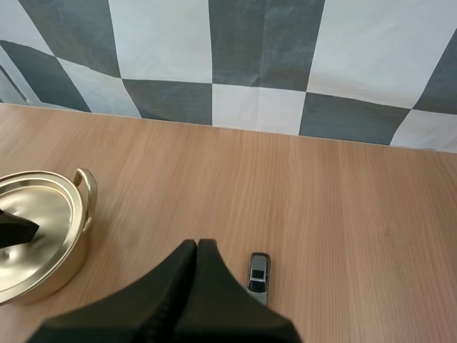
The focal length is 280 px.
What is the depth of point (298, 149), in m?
0.471
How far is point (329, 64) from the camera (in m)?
0.397
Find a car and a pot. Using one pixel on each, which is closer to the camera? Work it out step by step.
Car: at (260, 262), depth ≈ 34.2 cm
Pot: at (37, 267), depth ≈ 29.8 cm
Comparison: 29.8 < 34.2
Answer: pot
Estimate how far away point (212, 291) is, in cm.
7.2
